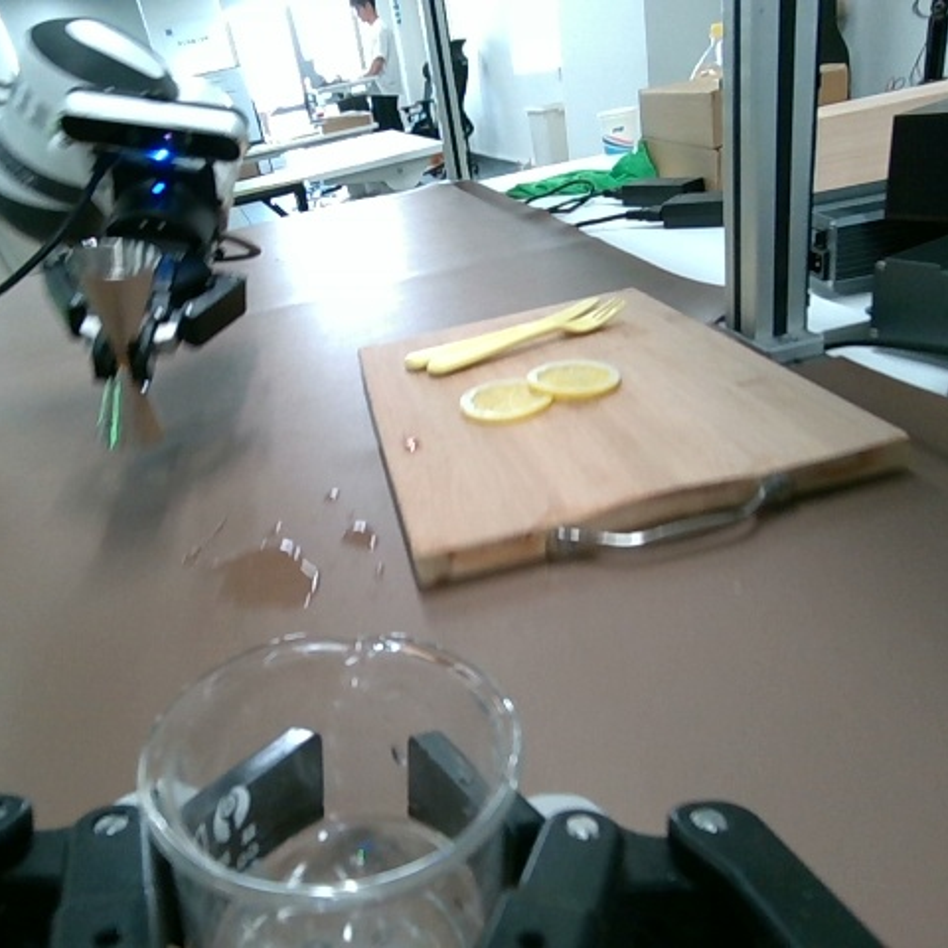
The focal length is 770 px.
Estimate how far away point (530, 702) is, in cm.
27.6
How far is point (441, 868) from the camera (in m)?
0.10
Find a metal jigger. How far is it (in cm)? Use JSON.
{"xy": [117, 265], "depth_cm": 40.1}
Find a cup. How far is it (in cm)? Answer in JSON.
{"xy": [328, 779], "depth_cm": 14.8}
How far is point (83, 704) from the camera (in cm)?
32.1
